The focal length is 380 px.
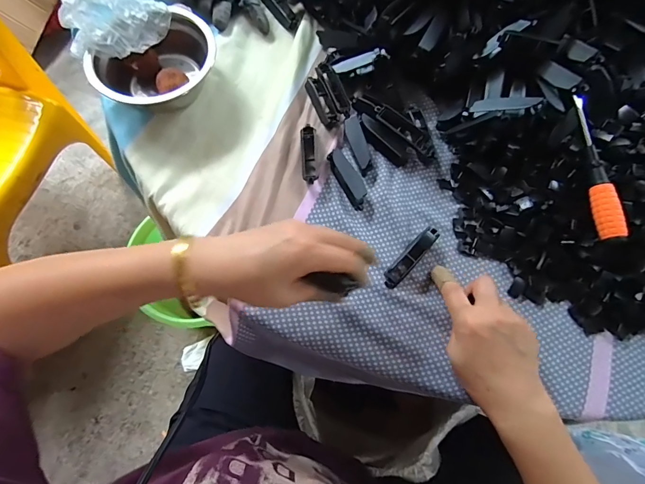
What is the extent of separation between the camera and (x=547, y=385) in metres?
0.350

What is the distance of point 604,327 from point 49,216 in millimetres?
1509

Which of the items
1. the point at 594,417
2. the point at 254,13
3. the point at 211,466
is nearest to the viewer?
the point at 211,466

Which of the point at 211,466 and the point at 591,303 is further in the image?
the point at 591,303

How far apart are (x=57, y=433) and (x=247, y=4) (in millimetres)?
1163

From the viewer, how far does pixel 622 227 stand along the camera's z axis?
336mm

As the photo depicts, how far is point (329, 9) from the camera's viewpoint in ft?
1.588

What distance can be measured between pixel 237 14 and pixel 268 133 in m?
0.189

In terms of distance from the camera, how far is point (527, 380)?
0.308 m

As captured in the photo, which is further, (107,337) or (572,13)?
(107,337)

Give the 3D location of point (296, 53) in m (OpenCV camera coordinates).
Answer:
(-0.032, -0.234, 0.467)

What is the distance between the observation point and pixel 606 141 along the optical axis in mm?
376

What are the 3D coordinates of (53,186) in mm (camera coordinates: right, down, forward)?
(-968, -199, 1356)

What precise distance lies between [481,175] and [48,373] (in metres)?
1.288

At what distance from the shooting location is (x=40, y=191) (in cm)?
132.8

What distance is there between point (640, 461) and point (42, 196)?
1.861 meters

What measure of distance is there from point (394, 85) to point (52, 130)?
903mm

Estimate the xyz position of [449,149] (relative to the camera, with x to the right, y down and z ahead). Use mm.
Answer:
(146, -106, 432)

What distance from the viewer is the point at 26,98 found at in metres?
0.965

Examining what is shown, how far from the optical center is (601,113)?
0.381 m

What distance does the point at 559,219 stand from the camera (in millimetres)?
373

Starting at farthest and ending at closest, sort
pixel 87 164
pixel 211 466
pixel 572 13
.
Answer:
1. pixel 87 164
2. pixel 572 13
3. pixel 211 466

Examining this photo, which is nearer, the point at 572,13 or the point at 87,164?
the point at 572,13
